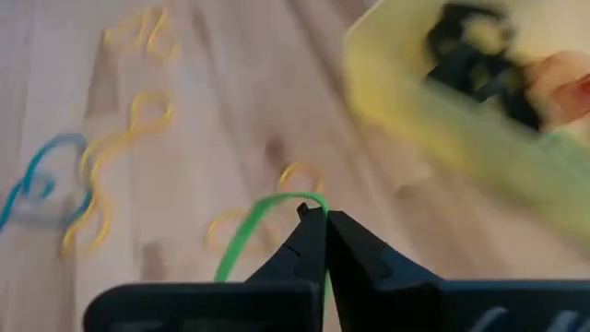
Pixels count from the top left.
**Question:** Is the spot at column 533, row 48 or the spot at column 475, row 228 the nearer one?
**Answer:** The spot at column 475, row 228.

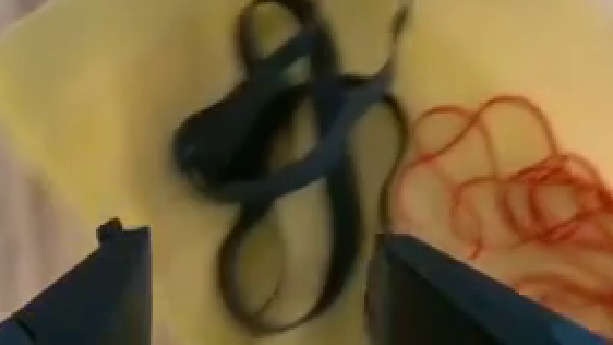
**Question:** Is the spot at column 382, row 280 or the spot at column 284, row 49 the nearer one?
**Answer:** The spot at column 382, row 280.

